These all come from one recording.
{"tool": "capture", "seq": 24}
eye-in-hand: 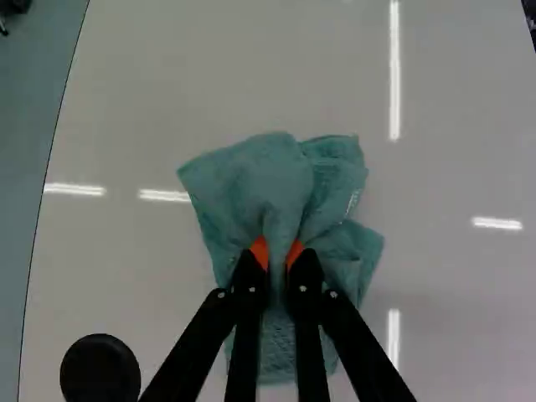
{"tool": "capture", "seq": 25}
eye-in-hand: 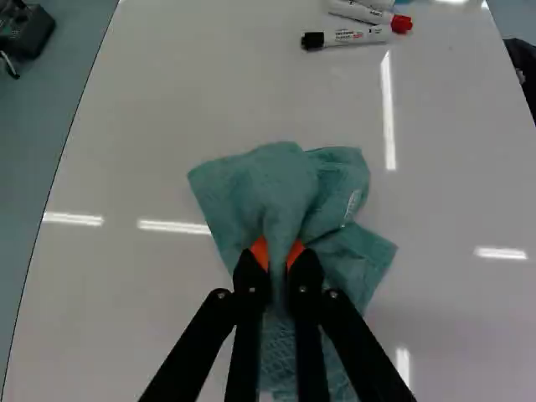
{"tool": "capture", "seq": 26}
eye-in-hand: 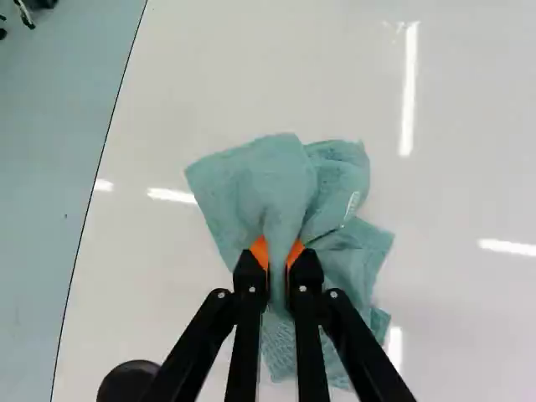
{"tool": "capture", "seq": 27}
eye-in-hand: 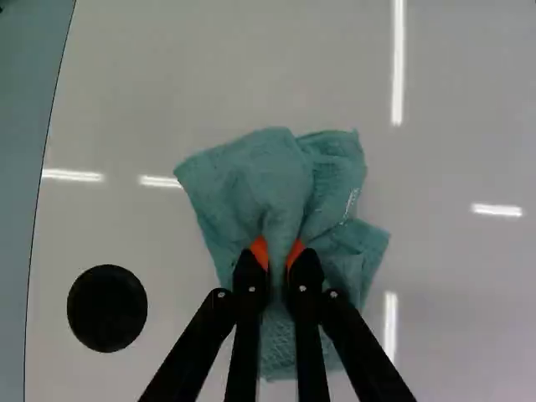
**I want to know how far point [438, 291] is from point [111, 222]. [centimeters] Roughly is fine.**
35

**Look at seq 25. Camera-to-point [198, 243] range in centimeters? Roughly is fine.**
21

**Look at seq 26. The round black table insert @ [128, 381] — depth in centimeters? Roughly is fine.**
19

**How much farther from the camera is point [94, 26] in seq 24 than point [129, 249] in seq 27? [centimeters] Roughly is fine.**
4

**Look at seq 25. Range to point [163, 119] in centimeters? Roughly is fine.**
25

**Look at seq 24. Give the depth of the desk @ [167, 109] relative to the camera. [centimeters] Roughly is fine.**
23

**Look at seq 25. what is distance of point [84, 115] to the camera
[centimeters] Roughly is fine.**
25

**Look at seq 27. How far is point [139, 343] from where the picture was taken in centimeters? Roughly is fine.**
20

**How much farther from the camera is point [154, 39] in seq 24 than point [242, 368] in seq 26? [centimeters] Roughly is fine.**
16

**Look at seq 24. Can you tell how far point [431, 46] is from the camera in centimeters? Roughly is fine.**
24

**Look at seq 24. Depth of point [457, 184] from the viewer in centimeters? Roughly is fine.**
21

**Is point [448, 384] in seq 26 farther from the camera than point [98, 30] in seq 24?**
No.

